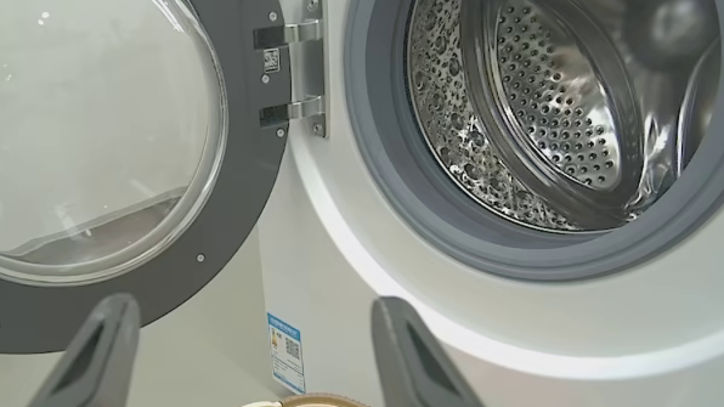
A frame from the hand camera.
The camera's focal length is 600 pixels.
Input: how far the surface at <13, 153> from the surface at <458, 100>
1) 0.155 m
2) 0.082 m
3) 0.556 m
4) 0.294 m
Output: 3
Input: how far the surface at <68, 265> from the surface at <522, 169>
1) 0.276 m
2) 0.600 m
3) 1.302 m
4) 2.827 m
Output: 2
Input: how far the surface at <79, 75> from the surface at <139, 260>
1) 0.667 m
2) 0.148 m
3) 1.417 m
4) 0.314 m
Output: 2
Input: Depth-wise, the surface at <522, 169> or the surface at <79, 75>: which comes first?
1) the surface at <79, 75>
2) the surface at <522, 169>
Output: 1
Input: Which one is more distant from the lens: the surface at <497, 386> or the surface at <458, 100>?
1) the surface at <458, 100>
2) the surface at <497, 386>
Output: 1
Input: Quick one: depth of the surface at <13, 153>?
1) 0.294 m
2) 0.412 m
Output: 2
